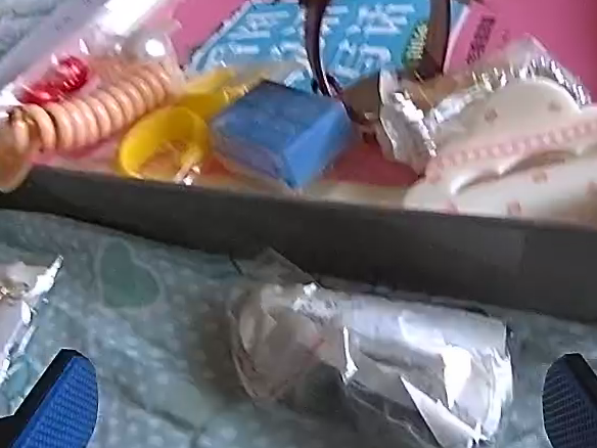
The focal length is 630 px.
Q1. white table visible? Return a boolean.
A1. false

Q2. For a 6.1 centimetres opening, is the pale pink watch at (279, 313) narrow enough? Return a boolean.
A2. I can't see the pale pink watch here.

